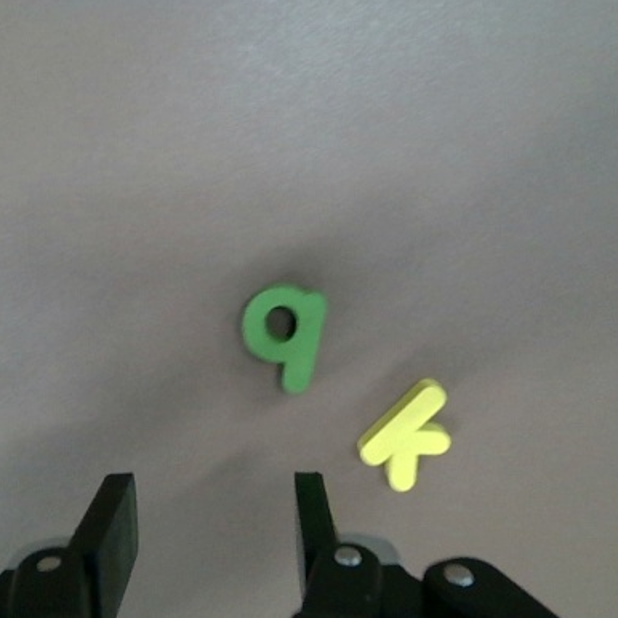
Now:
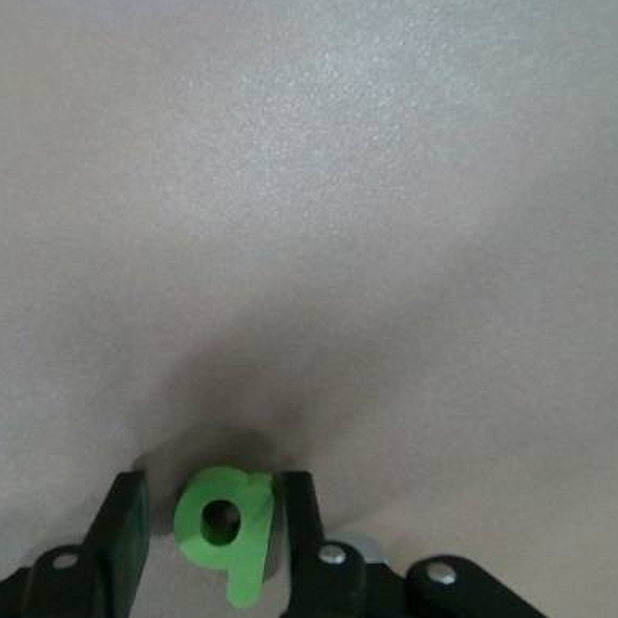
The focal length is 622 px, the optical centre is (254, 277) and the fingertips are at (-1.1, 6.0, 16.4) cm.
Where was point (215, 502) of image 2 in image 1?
[275, 309]
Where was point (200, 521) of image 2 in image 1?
[264, 323]
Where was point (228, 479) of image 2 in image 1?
[284, 294]
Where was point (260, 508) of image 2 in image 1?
[312, 314]
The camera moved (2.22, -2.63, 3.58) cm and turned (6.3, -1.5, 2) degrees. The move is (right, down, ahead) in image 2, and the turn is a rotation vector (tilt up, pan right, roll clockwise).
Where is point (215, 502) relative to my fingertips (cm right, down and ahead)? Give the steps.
In image 1: (275, 309)
Lens distortion: small
Corrected for the turn = (275, 309) rotated by (-6.3, 1.5, -2) degrees = (294, 377)
Parallax in y = 377 − 502 = -125 px
Pixels from centre = 377 − 277 = 100 px
Depth = (focal length × move down − pixels from centre × move ahead) ÷ parallax = (622 × (-2.63) − 100 × 3.58) ÷ (-125) = (-1635.86 − 358) ÷ (-125) = -1993.86 ÷ (-125) = 16.0 cm
Right of the camera = (x − centre x) × depth ÷ focal length = (215 − 254) × 16.0 ÷ 622 = -1.0 cm
Down from the camera = (y − centre y) × depth ÷ focal length = (502 − 277) × 16.0 ÷ 622 = 5.8 cm
Offset = (right, down, depth) − fingertips = (-1.0, 5.8, 16.0) − (-1.1, 6.0, 16.4) = (0.1, -0.2, -0.4) cm
If I closed now, would that point be between the fingertips? yes
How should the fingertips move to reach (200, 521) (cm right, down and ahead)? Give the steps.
In image 1: (264, 323)
Lens distortion: small
Corrected for the turn = (264, 323) rotated by (-6.3, 1.5, -2) degrees = (283, 392)
Parallax in y = 392 − 521 = -129 px
Pixels from centre = 392 − 277 = 115 px
Depth = (focal length × move down − pixels from centre × move ahead) ÷ parallax = (622 × (-2.63) − 115 × 3.58) ÷ (-129) = (-1635.86 − 411.7) ÷ (-129) = -2047.56 ÷ (-129) = 15.9 cm
Right of the camera = (x − centre x) × depth ÷ focal length = (200 − 254) × 15.9 ÷ 622 = -1.4 cm
Down from the camera = (y − centre y) × depth ÷ focal length = (521 − 277) × 15.9 ÷ 622 = 6.2 cm
Offset = (right, down, depth) − fingertips = (-1.4, 6.2, 15.9) − (-1.1, 6.0, 16.4) = (-0.3, 0.2, -0.5) cm
If I closed now, would that point be between the fingertips? yes
